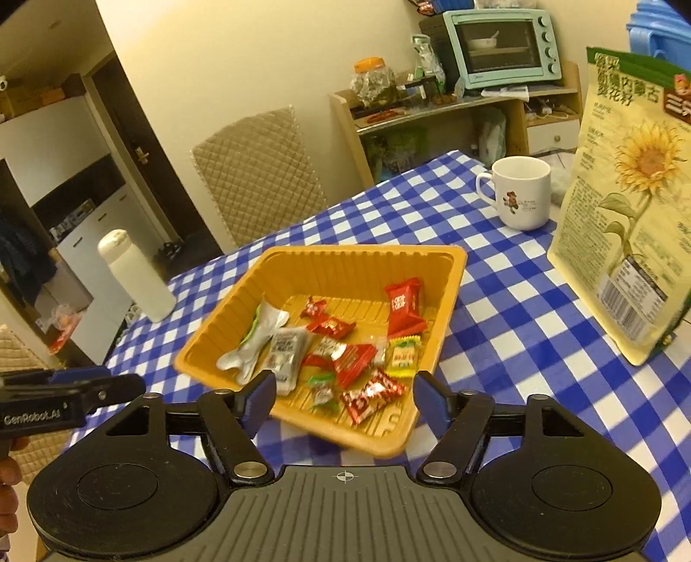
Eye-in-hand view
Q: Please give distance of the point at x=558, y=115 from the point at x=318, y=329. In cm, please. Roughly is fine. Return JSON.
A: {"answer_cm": 120}
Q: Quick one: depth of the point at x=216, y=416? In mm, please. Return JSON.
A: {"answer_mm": 78}
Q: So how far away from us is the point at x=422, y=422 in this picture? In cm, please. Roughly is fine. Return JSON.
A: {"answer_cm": 26}
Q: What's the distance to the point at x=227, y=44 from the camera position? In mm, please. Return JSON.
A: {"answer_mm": 913}
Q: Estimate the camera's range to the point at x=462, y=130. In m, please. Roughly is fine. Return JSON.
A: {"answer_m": 1.24}
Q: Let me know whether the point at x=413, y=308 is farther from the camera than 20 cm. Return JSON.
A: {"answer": true}
